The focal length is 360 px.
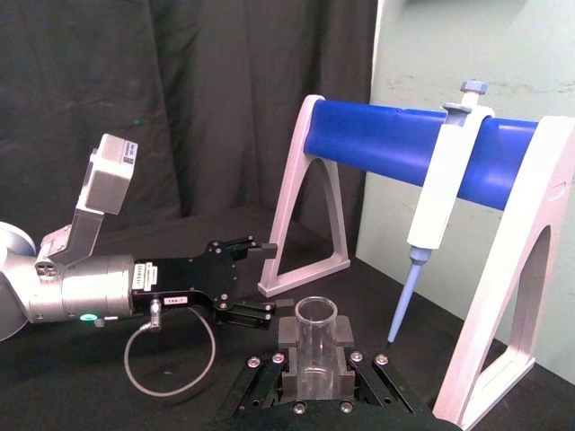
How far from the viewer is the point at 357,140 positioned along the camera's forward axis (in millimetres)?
399

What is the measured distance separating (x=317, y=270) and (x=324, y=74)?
49.4 centimetres

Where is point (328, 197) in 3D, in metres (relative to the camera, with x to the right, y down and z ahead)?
(0.064, -0.028, 0.546)

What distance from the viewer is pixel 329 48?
0.803m

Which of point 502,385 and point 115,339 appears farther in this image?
point 115,339

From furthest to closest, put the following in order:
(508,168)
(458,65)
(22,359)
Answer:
(458,65), (22,359), (508,168)

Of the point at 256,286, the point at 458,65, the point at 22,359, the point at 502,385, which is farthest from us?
the point at 458,65

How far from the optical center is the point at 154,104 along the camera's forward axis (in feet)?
2.229

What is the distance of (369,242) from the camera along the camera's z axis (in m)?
1.059

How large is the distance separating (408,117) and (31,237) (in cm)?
69.6

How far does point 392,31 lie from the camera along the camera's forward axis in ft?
2.655

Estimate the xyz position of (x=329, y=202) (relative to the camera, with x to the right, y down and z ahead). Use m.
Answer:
(0.066, -0.021, 0.549)

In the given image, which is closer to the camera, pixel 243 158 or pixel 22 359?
pixel 22 359

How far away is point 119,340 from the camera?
43.0cm

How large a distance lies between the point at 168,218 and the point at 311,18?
0.536 m

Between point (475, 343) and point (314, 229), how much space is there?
0.716 metres

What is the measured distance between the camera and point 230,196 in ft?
2.809

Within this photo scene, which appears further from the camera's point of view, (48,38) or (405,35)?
(405,35)

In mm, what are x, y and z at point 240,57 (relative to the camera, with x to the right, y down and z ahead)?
(-96, -331, 733)

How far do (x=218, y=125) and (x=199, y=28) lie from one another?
19.0 cm

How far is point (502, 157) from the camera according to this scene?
0.276 meters

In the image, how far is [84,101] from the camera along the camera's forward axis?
2.021 feet

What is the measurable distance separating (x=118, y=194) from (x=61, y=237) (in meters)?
0.081
